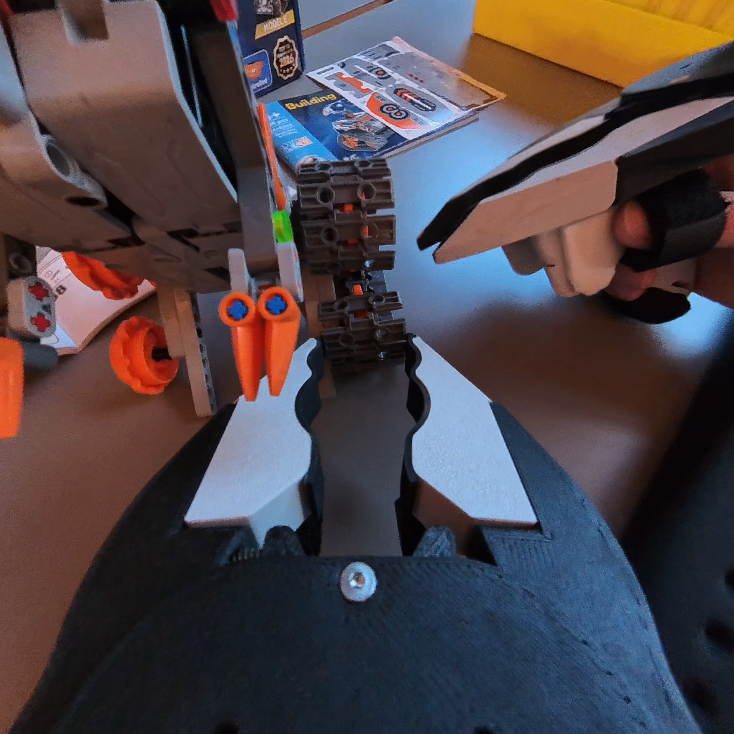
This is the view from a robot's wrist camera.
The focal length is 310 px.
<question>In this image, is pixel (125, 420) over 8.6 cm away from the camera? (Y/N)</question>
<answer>Y</answer>
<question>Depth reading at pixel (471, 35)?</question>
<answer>approx. 36.8 cm</answer>
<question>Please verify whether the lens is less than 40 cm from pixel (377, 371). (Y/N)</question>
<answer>Y</answer>
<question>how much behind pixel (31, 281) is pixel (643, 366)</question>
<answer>approx. 10.0 cm</answer>
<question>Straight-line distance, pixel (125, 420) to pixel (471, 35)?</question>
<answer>approx. 53.5 cm</answer>
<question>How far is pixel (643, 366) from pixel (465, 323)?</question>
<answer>approx. 10.3 cm</answer>
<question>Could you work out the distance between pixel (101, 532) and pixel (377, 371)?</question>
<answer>approx. 15.2 cm</answer>
